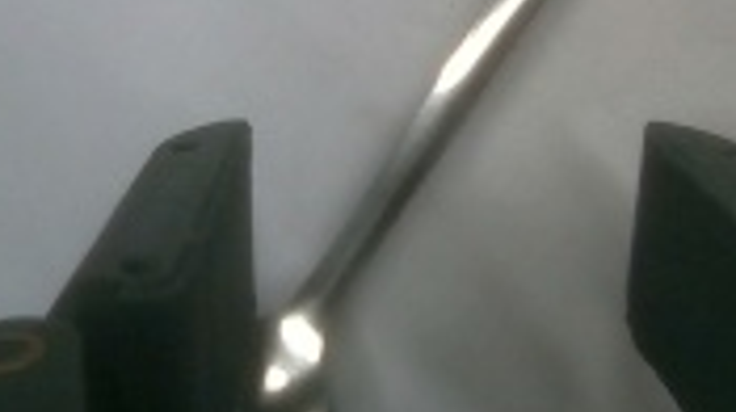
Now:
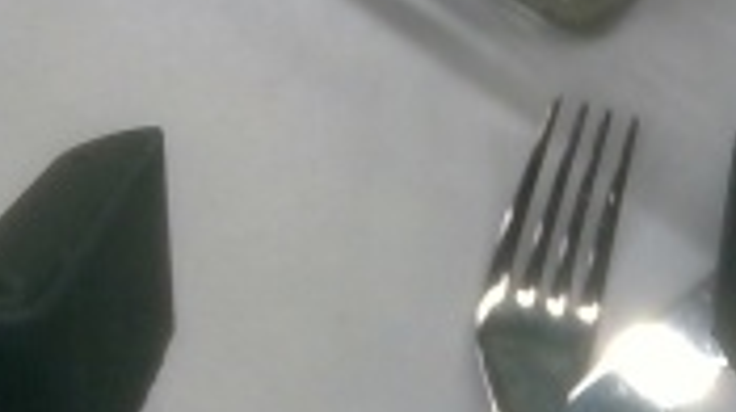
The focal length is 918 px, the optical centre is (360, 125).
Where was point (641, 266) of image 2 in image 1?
out of view
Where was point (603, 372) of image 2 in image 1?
out of view
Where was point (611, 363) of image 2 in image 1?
out of view
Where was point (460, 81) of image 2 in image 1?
out of view
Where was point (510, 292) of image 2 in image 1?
out of view
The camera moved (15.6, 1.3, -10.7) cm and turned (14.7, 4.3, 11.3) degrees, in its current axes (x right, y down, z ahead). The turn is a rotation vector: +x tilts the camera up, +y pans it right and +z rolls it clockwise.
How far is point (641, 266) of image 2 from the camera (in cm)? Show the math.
Match in image 1: out of view, so can't triangulate
Estimated depth ≈ 19.3 cm
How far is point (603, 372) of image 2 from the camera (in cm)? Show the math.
Match in image 1: out of view, so can't triangulate
Estimated depth ≈ 18.7 cm
